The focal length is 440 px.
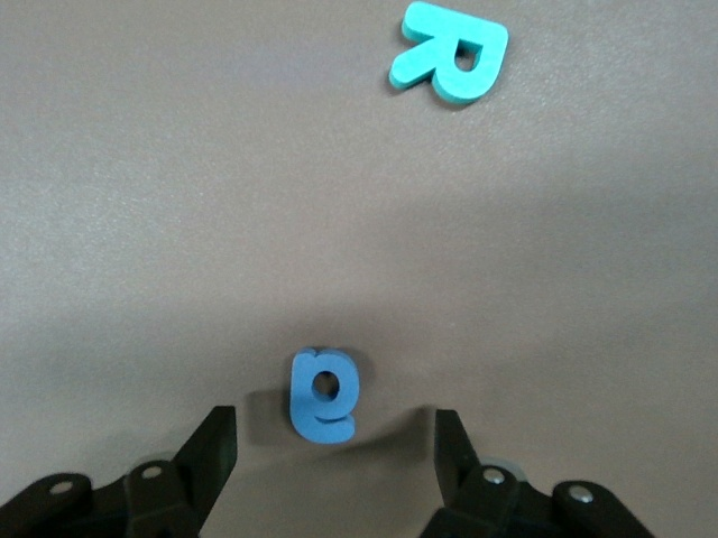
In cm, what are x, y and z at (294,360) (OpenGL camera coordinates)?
(-2.4, -3.0, -15.1)

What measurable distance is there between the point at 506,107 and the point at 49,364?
185 mm

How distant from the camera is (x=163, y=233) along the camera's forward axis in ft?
0.495

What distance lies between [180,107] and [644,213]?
0.164 meters

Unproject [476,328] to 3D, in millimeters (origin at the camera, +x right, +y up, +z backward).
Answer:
(41, -20, -156)

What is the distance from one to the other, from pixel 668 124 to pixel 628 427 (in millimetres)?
110

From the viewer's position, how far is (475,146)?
148 millimetres

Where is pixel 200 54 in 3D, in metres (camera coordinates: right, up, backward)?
(-0.054, 0.073, -0.144)

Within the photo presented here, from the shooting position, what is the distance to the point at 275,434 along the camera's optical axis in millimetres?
160

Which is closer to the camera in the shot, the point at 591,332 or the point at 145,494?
the point at 145,494

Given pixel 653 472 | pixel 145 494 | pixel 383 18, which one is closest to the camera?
pixel 145 494

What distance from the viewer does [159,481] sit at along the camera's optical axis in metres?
0.110

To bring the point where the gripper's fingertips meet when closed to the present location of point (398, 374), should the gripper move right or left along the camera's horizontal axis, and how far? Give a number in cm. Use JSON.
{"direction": "right", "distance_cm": 2.3}

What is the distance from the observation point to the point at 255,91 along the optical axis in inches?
5.72

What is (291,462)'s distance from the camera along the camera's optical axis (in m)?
0.162

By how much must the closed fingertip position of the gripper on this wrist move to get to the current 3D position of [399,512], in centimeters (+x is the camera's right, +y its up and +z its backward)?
(2.5, -2.9, 0.0)

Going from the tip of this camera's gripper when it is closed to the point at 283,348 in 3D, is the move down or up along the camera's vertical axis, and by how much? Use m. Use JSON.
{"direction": "up", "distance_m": 0.036}

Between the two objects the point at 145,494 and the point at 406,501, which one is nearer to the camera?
the point at 145,494

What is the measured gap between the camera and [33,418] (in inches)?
6.24

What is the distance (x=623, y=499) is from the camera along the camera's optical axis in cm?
16.4

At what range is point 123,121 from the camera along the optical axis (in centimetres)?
14.6

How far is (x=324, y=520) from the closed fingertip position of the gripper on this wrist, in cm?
3.2

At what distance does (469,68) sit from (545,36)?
0.092 ft

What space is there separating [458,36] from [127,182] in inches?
4.71

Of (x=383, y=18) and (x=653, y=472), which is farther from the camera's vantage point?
(x=653, y=472)

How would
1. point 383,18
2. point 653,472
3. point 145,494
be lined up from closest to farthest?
point 145,494
point 383,18
point 653,472
